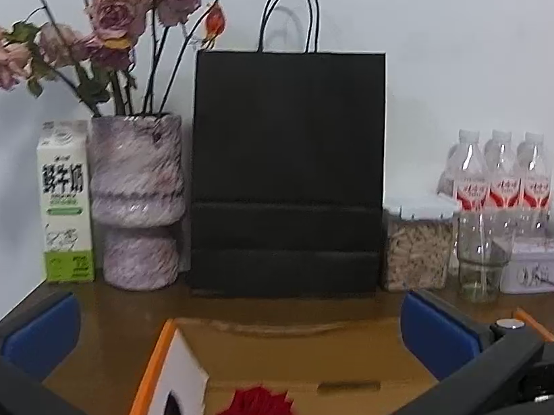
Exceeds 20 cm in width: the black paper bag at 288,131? Yes.
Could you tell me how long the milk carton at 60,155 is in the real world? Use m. 0.232 m.
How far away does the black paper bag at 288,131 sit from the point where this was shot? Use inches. 25.6 in.
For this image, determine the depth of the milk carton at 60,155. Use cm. 67.7 cm.
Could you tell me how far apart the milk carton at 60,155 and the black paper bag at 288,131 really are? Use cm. 31.7 cm.
